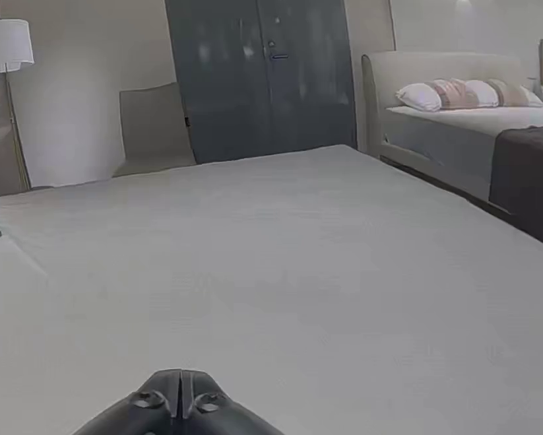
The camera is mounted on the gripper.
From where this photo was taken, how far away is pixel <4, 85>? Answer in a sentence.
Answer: In camera coordinates, pixel <4, 85> has a depth of 7.5 ft.
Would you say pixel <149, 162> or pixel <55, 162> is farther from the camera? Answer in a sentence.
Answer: Of pixel <149, 162> and pixel <55, 162>, the camera is farther from pixel <55, 162>.
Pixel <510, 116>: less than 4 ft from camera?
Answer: No.
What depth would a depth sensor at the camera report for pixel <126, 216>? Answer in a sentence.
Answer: The distance between the lens and pixel <126, 216> is 2.9 ft.
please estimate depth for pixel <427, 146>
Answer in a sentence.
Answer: The image puts pixel <427, 146> at a depth of 7.6 ft.
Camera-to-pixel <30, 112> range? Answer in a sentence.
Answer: The camera sees pixel <30, 112> at a depth of 8.1 ft.
